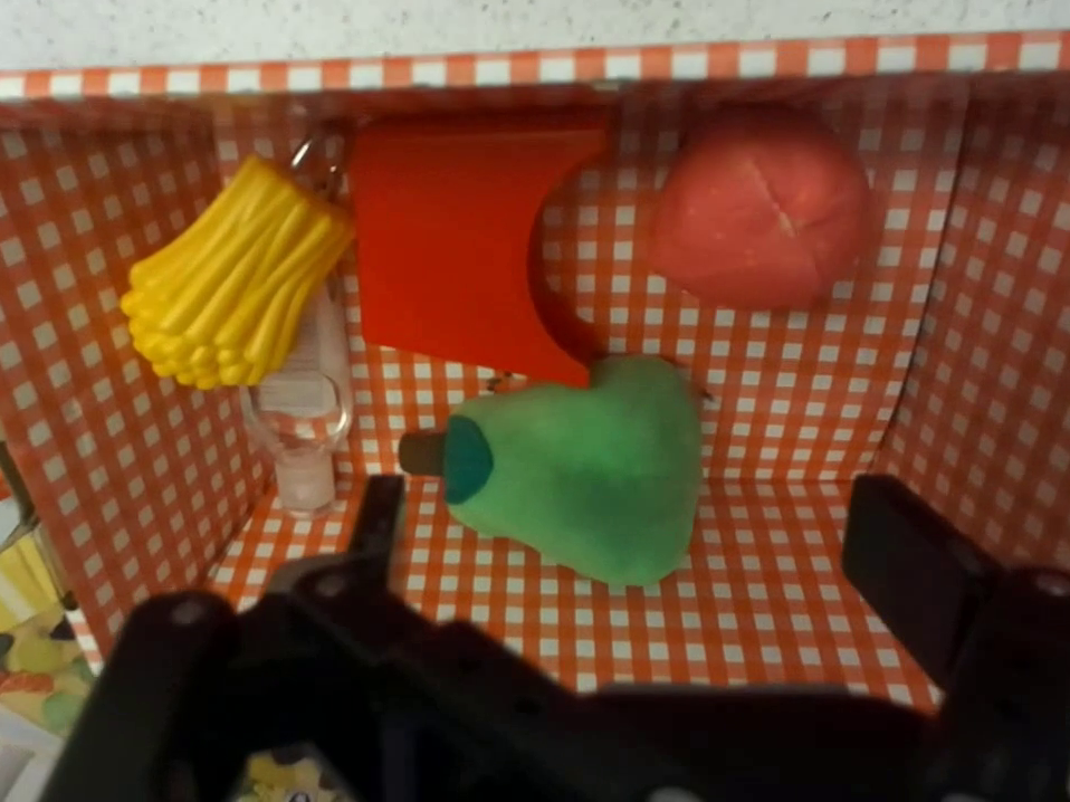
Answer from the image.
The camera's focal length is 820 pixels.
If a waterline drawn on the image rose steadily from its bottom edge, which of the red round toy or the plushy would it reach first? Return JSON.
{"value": "the plushy"}

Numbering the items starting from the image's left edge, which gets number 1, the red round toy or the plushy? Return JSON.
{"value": "the plushy"}

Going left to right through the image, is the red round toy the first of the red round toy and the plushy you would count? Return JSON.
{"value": "no"}

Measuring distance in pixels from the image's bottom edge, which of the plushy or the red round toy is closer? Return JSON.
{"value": "the plushy"}

